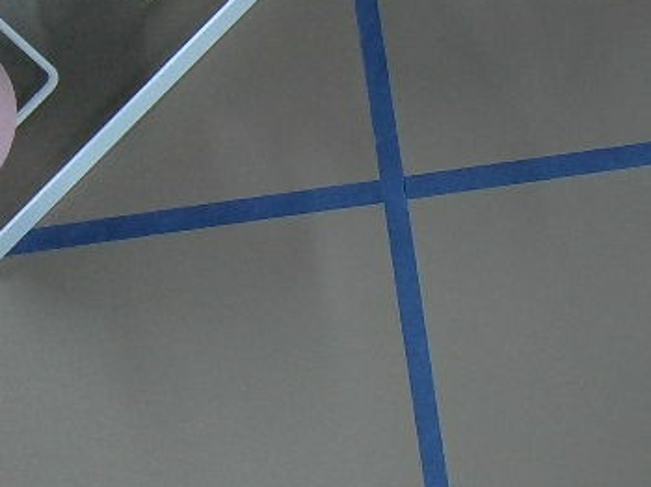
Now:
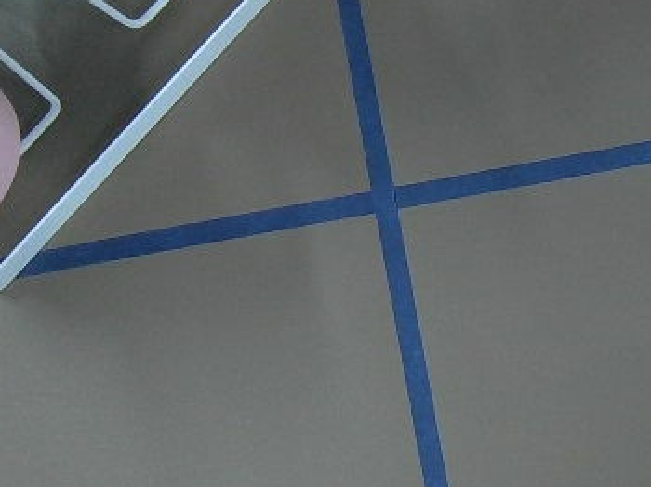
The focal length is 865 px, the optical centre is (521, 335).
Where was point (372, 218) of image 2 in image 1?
[380, 207]
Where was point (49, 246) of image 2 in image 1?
[42, 223]
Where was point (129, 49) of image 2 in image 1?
[132, 21]
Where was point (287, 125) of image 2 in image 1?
[295, 107]
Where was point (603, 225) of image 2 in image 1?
[618, 225]
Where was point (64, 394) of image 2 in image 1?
[53, 379]
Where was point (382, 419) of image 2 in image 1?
[383, 415]
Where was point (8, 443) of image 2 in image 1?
out of view
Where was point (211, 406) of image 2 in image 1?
[206, 396]
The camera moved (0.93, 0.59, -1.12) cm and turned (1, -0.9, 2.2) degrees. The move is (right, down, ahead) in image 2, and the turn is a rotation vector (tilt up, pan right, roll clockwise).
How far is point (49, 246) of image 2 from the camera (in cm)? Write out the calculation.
Same point in image 1: (42, 223)
Lens distortion: small
With the camera's turn undone = (42, 223) rotated by (-1, 0.9, -2.2) degrees = (57, 257)
Parallax in y = 257 - 246 = 11 px
Pixels from centre = 257 - 335 = -78 px
Depth = (focal length * move down - pixels from centre * move ahead) / parallax = (865 * 0.59 - (-78) * (-1.12)) / 11 = (510.35 - 87.36) / 11 = 422.99 / 11 = 38.5 cm
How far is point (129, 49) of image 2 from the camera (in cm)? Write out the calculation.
Same point in image 1: (132, 21)
Lens distortion: small
With the camera's turn undone = (132, 21) rotated by (-1, 0.9, -2.2) degrees = (139, 55)
Parallax in x = 139 - 129 = 10 px
Pixels from centre = 139 - 521 = -382 px
Depth = (focal length * move right - pixels from centre * move ahead) / parallax = (865 * 0.93 - (-382) * (-1.12)) / 10 = (804.45 - 427.84) / 10 = 376.61 / 10 = 37.7 cm
